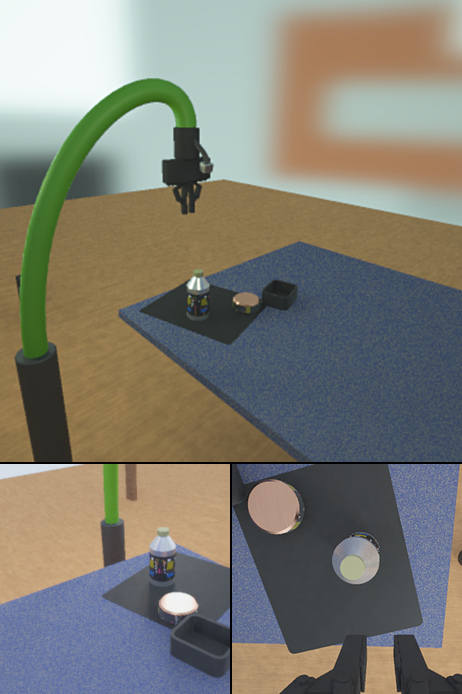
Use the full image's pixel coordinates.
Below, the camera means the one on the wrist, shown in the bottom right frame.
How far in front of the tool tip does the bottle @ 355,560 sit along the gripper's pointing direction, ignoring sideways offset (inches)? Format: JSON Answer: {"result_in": 7.1}
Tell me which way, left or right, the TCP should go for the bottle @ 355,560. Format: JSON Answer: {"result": "left"}
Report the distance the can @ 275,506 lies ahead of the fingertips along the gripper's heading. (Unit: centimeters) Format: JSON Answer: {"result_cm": 29.3}
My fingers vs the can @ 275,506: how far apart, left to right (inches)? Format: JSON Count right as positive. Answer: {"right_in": -6.5}
